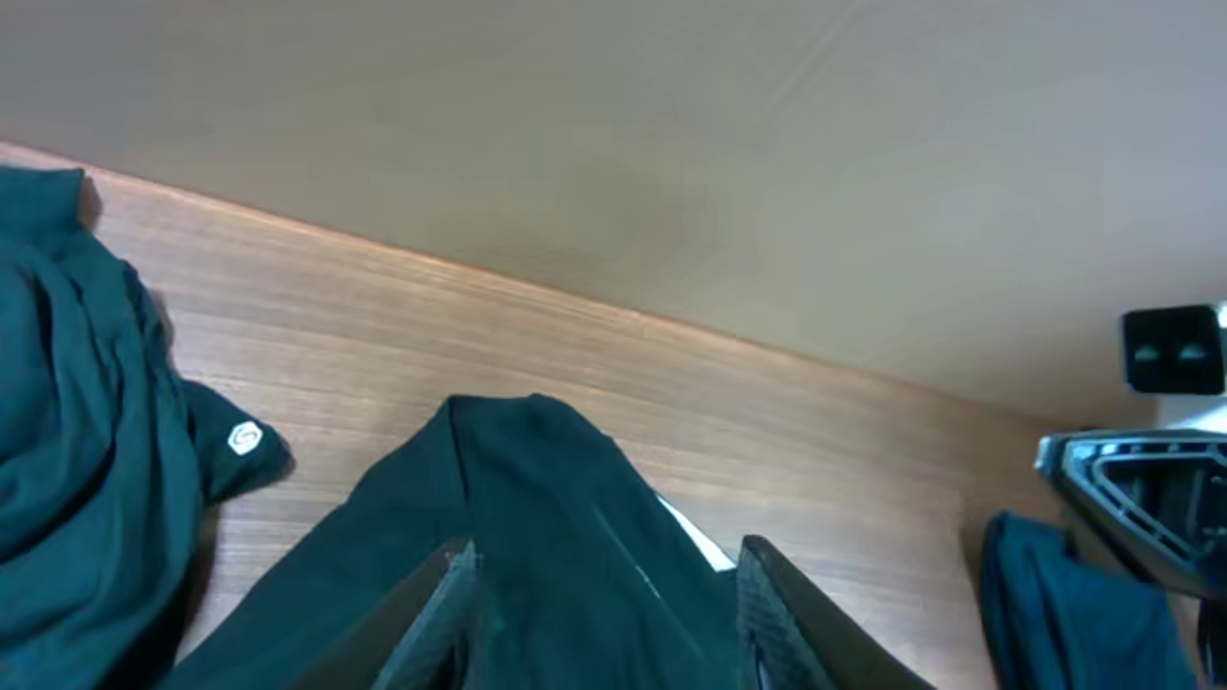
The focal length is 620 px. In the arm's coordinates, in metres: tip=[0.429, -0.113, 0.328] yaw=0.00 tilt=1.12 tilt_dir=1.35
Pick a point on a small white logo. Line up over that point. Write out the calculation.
Small white logo: at (244, 434)
Going straight down, the gripper lands: below the image
Gap right in the image ~ -0.103 m
Gap up in the image ~ 0.148 m
Image right, in the arm's axes = (cos(yaw), sin(yaw)) = (cos(0.00), sin(0.00)) = (1.000, 0.000)
Image up, in the arm's axes = (-sin(yaw), cos(yaw)) = (0.000, 1.000)
Move = gap right * image right + gap up * image up = -0.103 * (1.000, 0.000) + 0.148 * (0.000, 1.000) = (-0.103, 0.148) m
Goal = tip + move = (0.429, -0.113) + (-0.103, 0.148) = (0.326, 0.035) m
Length of the move = sqrt((-0.103)**2 + 0.148**2) = 0.180 m
Lined up to begin with (within 0.02 m)? 0.180 >= 0.02, so no
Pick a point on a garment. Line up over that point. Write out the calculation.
Garment: at (129, 447)
Going straight down, the gripper lands: below the image
Gap right in the image ~ -0.149 m
Gap up in the image ~ 0.118 m
Image right, in the arm's axes = (cos(yaw), sin(yaw)) = (cos(0.00), sin(0.00)) = (1.000, 0.000)
Image up, in the arm's axes = (-sin(yaw), cos(yaw)) = (0.000, 1.000)
Move = gap right * image right + gap up * image up = -0.149 * (1.000, 0.000) + 0.118 * (0.000, 1.000) = (-0.149, 0.118) m
Goal = tip + move = (0.429, -0.113) + (-0.149, 0.118) = (0.280, 0.005) m
Length of the move = sqrt((-0.149)**2 + 0.118**2) = 0.190 m
Lined up to begin with (within 0.02 m)? 0.190 >= 0.02, so no
